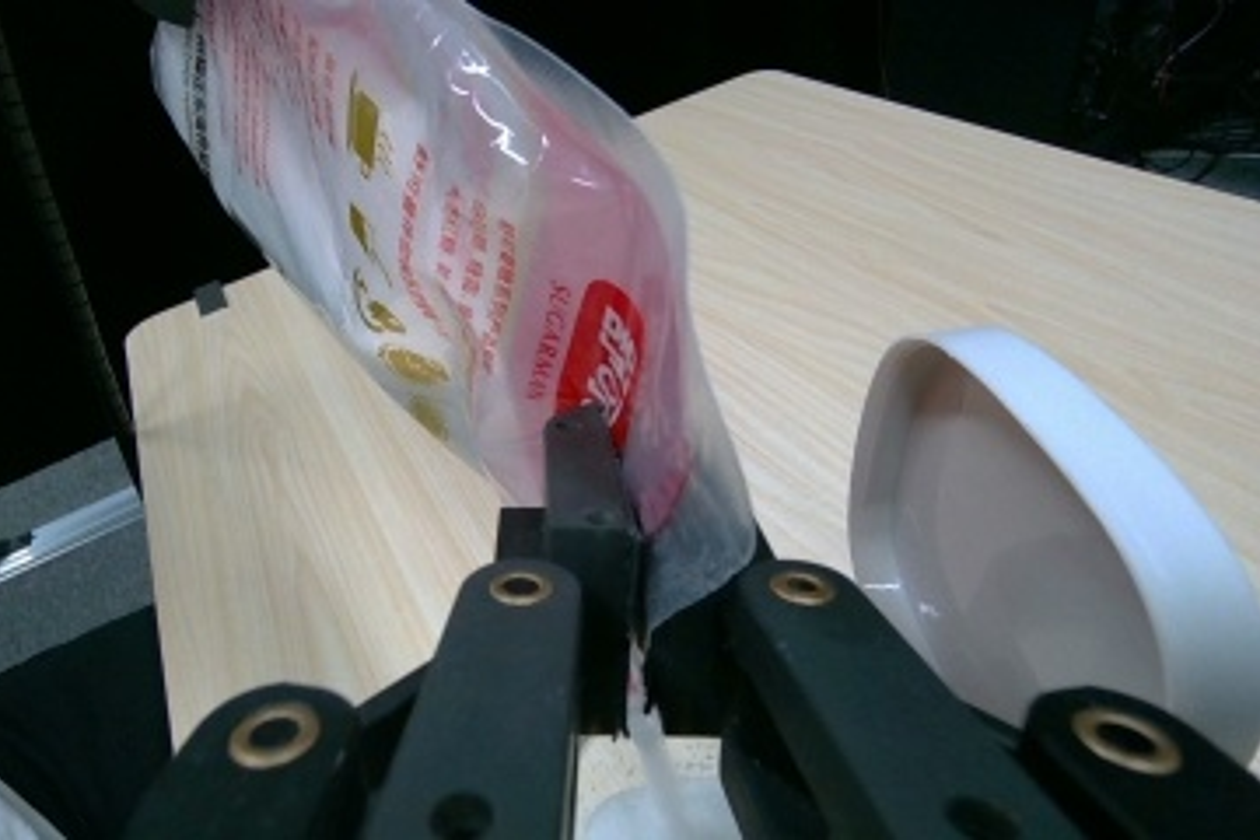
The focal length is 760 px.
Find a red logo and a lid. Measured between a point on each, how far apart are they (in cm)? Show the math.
Red logo: at (603, 358), depth: about 10.6 cm
Lid: at (1048, 565), depth: about 10.7 cm
Offset across the image: about 7.0 cm
Depth offset = 10.7 - 10.6 = 0.1 cm
Total distance = sqrt(offset across the image^2 + depth offset^2) = sqrt(7.0^2 + 0.1^2) = 7.0 cm
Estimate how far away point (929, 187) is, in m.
0.49
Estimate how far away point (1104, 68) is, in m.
1.45
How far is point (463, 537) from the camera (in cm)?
34.4
